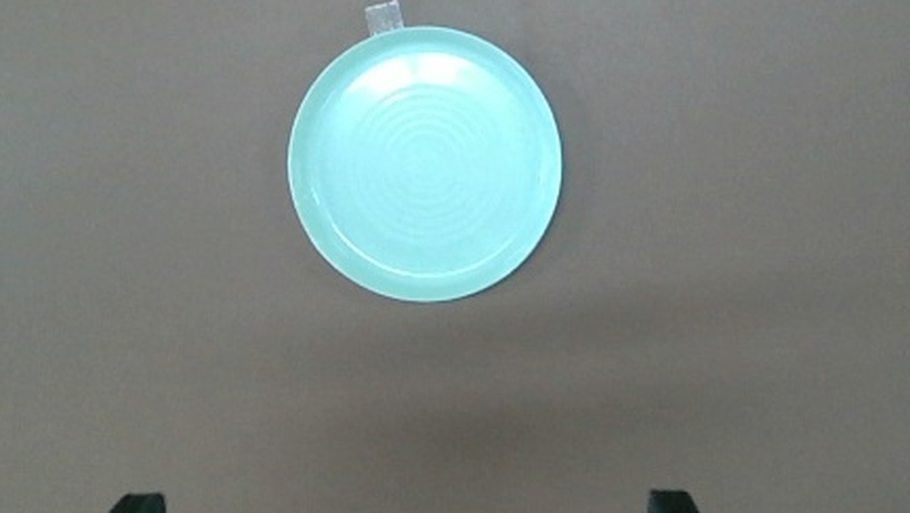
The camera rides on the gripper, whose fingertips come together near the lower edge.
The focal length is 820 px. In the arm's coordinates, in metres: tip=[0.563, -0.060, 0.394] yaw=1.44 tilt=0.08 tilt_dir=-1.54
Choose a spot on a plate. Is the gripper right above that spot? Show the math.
Plate: pixel (425, 160)
Going straight down, the gripper lands at: (491, 234)
Offset right in the image ≈ -0.044 m
Offset up in the image ≈ 0.052 m
Image right, in the arm's axes = (cos(yaw), sin(yaw)) = (cos(1.44), sin(1.44)) = (0.130, 0.991)
Image up, in the arm's axes = (-sin(yaw), cos(yaw)) = (-0.991, 0.130)
Move = offset right × image right + offset up × image up = -0.044 × (0.130, 0.991) + 0.052 × (-0.991, 0.130) = (-0.057, -0.037) m
Goal = tip + move = (0.563, -0.060) + (-0.057, -0.037) = (0.506, -0.097) m
Distance to move = √((-0.057)² + (-0.037)²) = 0.068 m
Lined up (within 0.02 m)? 0.068 ≥ 0.02, so no
